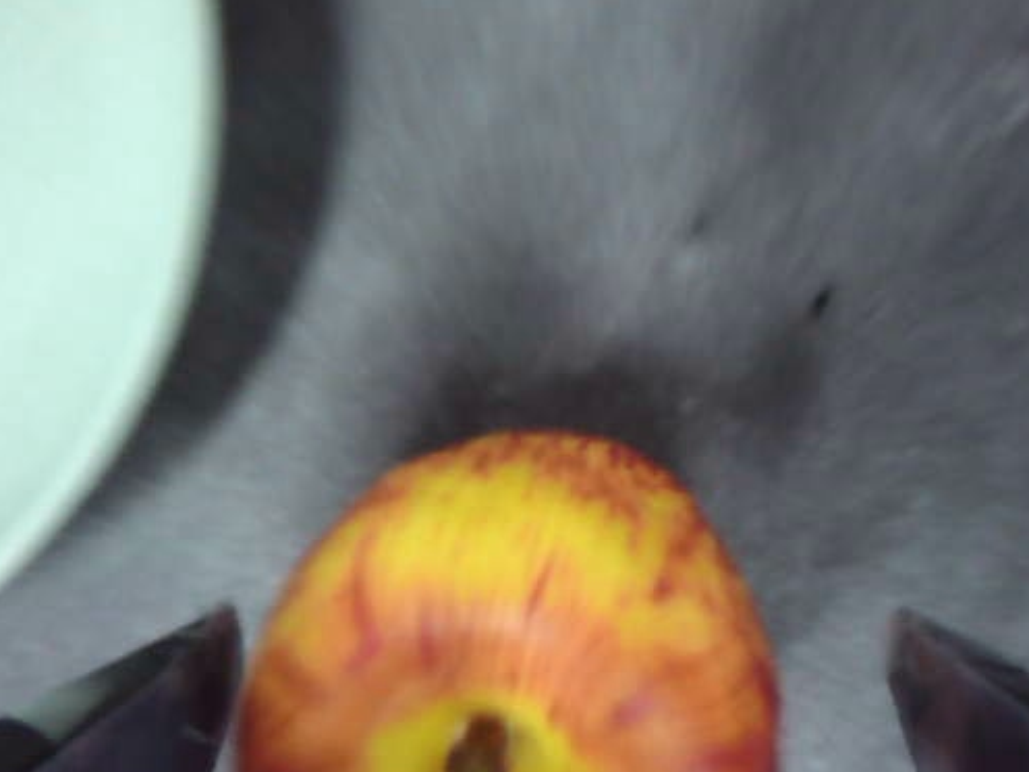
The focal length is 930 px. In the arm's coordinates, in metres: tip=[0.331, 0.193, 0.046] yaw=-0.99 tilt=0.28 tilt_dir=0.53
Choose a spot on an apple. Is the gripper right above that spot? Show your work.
Apple: pixel (507, 685)
Going straight down, the gripper lands at: (569, 634)
Error right in the image ≈ -0.008 m
Error up in the image ≈ 0.003 m
Image right, in the arm's axes = (cos(yaw), sin(yaw)) = (cos(-0.99), sin(-0.99)) = (0.549, -0.836)
Image up, in the arm's axes = (-sin(yaw), cos(yaw)) = (0.836, 0.549)
Move = error right × image right + error up × image up = -0.008 × (0.549, -0.836) + 0.003 × (0.836, 0.549) = (-0.002, 0.008) m
New position = tip + move = (0.331, 0.193) + (-0.002, 0.008) = (0.329, 0.201) m
Distance to move = √((-0.002)² + 0.008²) = 0.008 m
Lined up (within 0.02 m)? 0.008 < 0.02, so yes
